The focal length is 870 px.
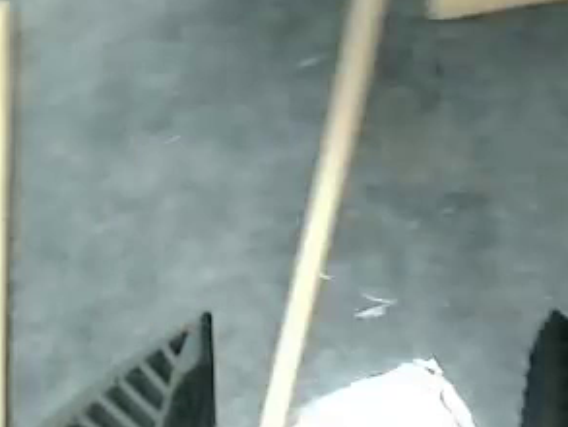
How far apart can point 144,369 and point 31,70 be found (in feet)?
0.344

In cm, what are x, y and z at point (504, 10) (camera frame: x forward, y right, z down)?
(17.8, 4.5, -4.1)

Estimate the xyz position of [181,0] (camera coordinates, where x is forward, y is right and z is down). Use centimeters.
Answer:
(18.9, -2.2, -4.6)

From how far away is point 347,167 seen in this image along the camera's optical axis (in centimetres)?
18.8

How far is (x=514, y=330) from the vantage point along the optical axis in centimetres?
18.9

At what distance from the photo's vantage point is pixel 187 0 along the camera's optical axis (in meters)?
0.188

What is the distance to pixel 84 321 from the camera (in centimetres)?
20.5

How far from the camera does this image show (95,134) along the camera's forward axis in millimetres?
196

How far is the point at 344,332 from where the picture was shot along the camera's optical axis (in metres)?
0.195

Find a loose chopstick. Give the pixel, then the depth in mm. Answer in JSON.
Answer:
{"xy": [342, 148], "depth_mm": 188}

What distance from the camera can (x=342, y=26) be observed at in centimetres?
18.4

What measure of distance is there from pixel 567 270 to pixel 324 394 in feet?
0.195

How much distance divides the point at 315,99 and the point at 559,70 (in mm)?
51

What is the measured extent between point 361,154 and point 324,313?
0.036m

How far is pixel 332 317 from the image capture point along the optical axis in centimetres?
19.5
